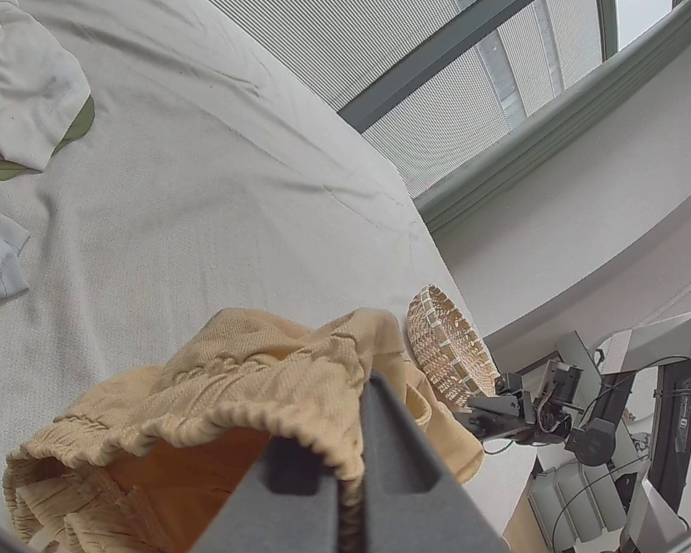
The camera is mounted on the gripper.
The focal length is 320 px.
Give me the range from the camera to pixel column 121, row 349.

0.22 metres

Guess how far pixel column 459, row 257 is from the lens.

2.12 metres

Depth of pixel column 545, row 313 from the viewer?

2.04 metres

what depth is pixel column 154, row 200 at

0.30 metres

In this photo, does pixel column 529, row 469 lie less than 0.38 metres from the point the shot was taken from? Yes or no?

No

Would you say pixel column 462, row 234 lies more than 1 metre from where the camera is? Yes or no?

Yes

